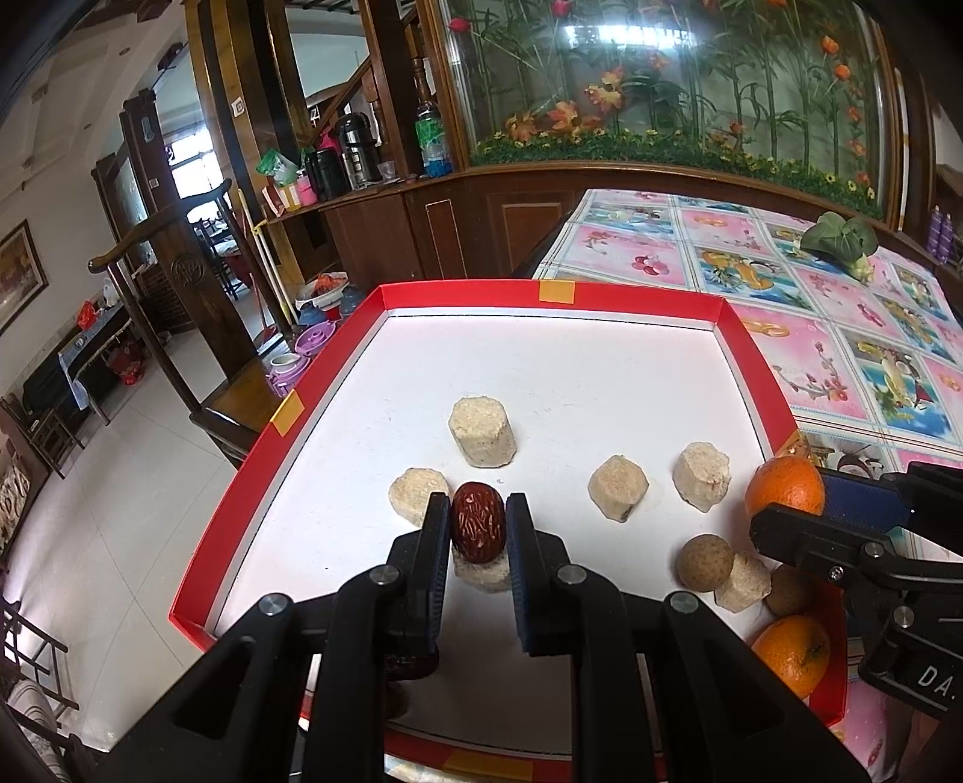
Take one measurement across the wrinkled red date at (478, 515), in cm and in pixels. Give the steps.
Actual span ≈ 2.7 cm
Endpoints: (478, 482), (478, 564)
Apparent span = 564 - 482 = 82 px
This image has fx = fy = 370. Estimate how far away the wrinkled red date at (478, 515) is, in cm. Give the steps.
Distance from the camera = focal length · actual span / apparent span = 370 · 2.7 / 82 = 12.2 cm
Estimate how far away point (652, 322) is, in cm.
23.9
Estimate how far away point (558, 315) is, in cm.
25.4
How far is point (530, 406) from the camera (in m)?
0.196
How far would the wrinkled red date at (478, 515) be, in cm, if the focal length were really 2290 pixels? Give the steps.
Distance from the camera = focal length · actual span / apparent span = 2290 · 2.7 / 82 = 75.4 cm
